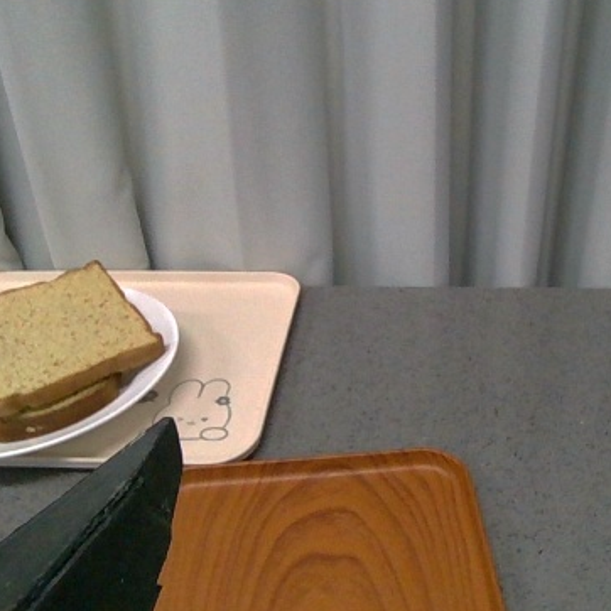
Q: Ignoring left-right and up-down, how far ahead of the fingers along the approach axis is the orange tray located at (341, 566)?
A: 7.5 in
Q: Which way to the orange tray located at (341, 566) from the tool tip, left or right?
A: left
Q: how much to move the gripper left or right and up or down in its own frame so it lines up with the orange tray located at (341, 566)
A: 1.5 in left, 11.1 in down
